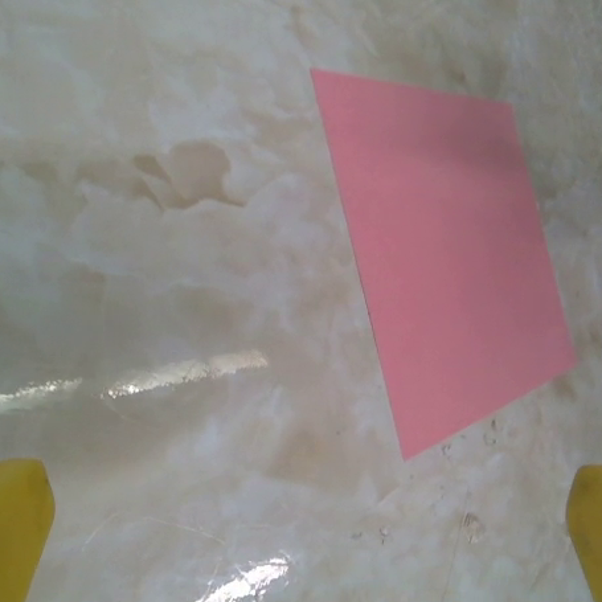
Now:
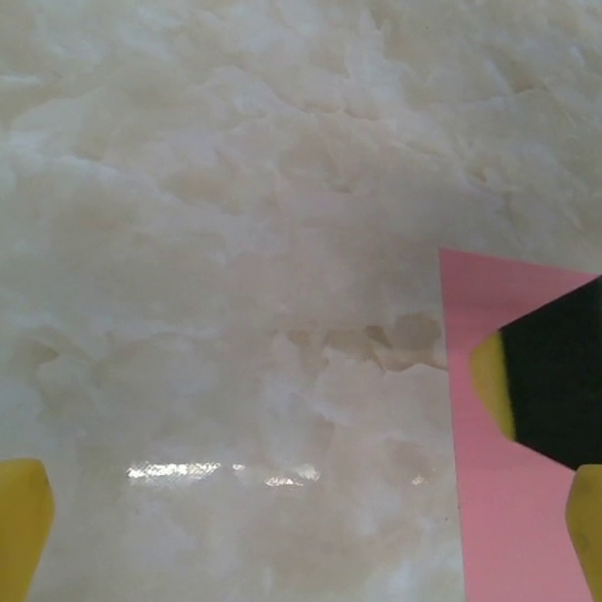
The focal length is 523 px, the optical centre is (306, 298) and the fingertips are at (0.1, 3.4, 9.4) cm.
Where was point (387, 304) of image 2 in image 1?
[158, 130]
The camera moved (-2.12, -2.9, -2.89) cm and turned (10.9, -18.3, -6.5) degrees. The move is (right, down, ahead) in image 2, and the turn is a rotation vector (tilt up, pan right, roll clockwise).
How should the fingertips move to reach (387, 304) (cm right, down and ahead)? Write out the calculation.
In image 1: (158, 130)
Lens distortion: small
Without the rotation = (158, 130) rotated by (-10.9, 18.3, 6.5) degrees = (344, 233)
Parallax in y = 233 - 304 = -71 px
Pixels from centre = 233 - 298 = -65 px
Depth = (focal length * move down - pixels from centre * move ahead) / parallax = (523 * (-2.9) - (-65) * (-2.89)) / (-71) = (-1516.7 - 187.85) / (-71) = -1704.55 / (-71) = 24.0 cm
Right of the camera = (x - centre x) * depth / focal length = (387 - 306) * 24.0 / 523 = 3.7 cm
Down from the camera = (y - centre y) * depth / focal length = (304 - 298) * 24.0 / 523 = 0.3 cm
From the fingertips = (right, down, depth) - fingertips = (3.7, 0.3, 24.0) - (0.1, 3.4, 9.4) = (3.6, -3.1, 14.6) cm
Between the fingers? no
